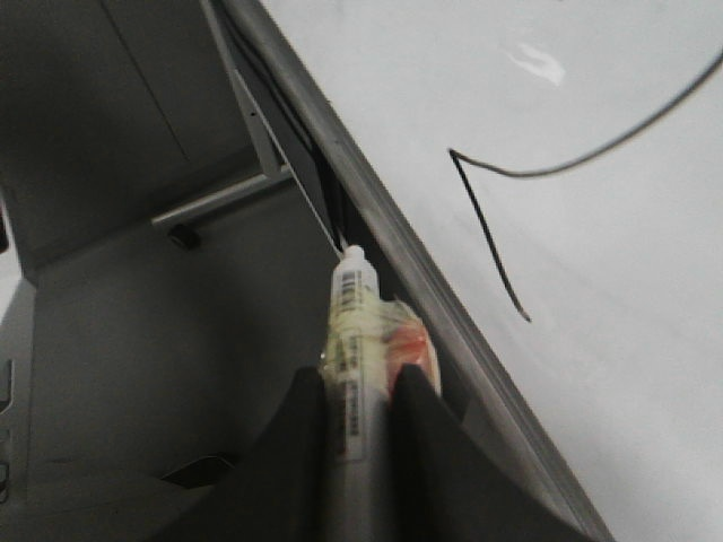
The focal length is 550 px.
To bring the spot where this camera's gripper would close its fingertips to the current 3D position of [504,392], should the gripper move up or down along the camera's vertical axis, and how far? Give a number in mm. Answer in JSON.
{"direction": "down", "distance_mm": 24}

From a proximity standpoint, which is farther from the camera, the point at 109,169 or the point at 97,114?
the point at 109,169

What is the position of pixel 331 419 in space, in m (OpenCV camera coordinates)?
(-0.006, 0.028, 0.096)

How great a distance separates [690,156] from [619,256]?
4.0 centimetres

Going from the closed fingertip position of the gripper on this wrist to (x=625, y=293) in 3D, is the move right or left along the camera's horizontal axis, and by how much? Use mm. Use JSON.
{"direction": "right", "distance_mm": 92}

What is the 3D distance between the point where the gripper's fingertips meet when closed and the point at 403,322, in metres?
0.03

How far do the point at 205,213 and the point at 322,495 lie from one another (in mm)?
1360

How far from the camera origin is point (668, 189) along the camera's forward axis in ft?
0.62

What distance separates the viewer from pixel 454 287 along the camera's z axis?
0.822 ft

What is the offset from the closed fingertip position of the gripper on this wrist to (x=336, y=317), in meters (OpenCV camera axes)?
(-0.007, -0.019, 0.003)

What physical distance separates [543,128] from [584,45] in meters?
0.03

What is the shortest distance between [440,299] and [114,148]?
3.659 ft

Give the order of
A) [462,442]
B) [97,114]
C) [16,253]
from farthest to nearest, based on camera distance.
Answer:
1. [97,114]
2. [16,253]
3. [462,442]

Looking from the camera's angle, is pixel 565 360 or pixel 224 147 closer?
pixel 565 360

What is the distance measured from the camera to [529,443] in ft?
0.73

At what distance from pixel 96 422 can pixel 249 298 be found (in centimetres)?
40.8

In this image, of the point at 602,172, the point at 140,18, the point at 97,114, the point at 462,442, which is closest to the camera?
the point at 462,442

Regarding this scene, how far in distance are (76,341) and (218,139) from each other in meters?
0.57

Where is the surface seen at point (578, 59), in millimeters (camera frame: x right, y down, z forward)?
(81, -76, 212)

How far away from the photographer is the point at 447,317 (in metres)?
0.25

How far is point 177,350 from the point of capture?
1242 millimetres

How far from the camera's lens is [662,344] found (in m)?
0.19

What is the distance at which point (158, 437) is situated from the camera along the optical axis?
3.798 feet

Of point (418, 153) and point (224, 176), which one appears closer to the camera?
point (418, 153)

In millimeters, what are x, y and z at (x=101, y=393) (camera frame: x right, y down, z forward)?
(-579, 293, 1219)

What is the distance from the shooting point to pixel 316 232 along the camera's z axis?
4.368 ft

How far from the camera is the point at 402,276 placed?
269 mm
